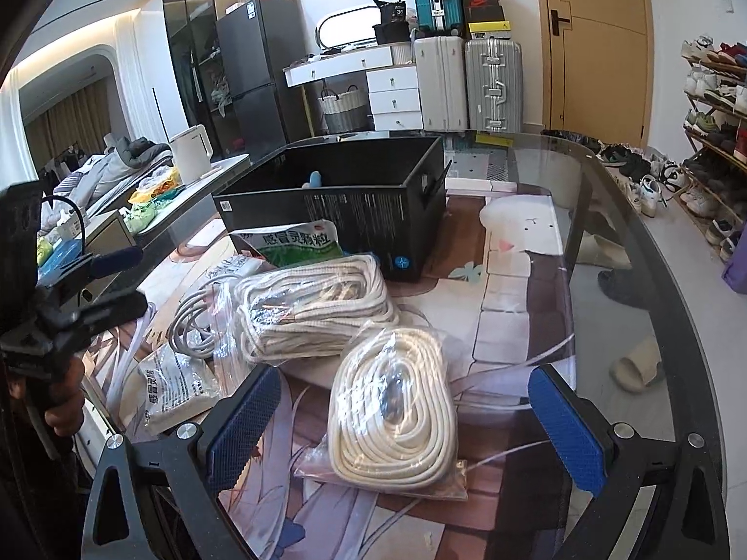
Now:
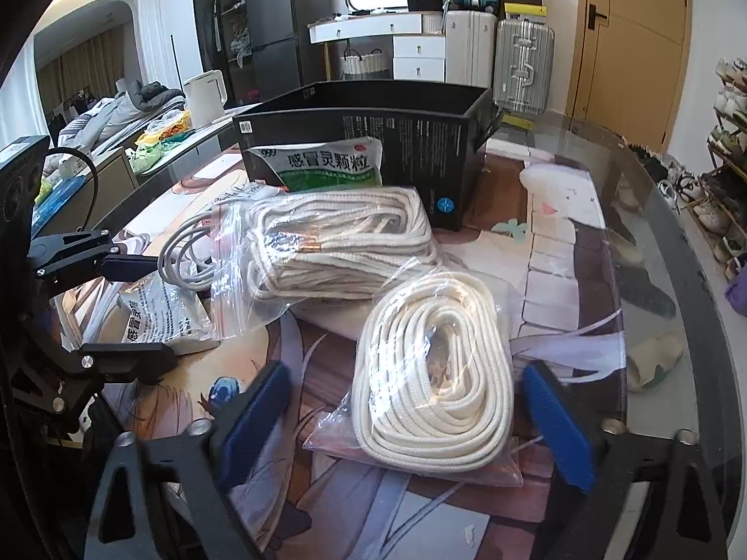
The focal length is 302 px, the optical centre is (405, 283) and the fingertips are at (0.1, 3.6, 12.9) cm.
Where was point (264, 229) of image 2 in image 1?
[249, 306]
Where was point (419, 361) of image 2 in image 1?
[375, 404]
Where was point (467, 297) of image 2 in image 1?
[414, 348]
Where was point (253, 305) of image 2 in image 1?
[247, 368]
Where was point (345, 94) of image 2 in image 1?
[311, 159]
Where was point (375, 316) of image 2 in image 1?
[342, 370]
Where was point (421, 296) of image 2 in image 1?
[375, 352]
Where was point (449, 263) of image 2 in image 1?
[408, 315]
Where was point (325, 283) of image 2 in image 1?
[303, 346]
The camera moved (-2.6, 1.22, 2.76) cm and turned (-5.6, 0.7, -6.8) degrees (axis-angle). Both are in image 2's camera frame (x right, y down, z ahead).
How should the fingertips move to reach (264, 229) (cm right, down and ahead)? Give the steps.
In image 1: (249, 306)
Lens distortion: too large to triangulate
Estimated depth: about 13.1 cm
Right of the camera: about -6.7 cm
Down from the camera: about -2.6 cm
Offset = (right, down, depth) - fingertips = (-6.7, -2.6, 13.1) - (0.1, 3.6, 12.9) = (-6.8, -6.2, 0.2) cm
Would closing now pinch that exact spot? no
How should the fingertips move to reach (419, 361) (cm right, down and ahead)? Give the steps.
In image 1: (375, 404)
Lens distortion: small
Without the rotation = (375, 404) rotated by (5.6, -0.7, 6.8) degrees = (360, 367)
Disparity in x = 360 - 419 = -59 px
Pixels from centre = 360 - 405 = -45 px
Depth = (focal length * move right - pixels from centre * move ahead) / disparity = (302 * (-2.6) - (-45) * 2.76) / (-59) = (-785.2 - (-124.2)) / (-59) = -661 / (-59) = 11.2 cm
Right of the camera = (x - centre x) * depth / focal length = (419 - 405) * 11.2 / 302 = 0.5 cm
Down from the camera = (y - centre y) * depth / focal length = (361 - 283) * 11.2 / 302 = 2.9 cm
Offset = (right, down, depth) - fingertips = (0.5, 2.9, 11.2) - (0.1, 3.6, 12.9) = (0.4, -0.7, -1.7) cm
Would closing now pinch that exact spot? maybe
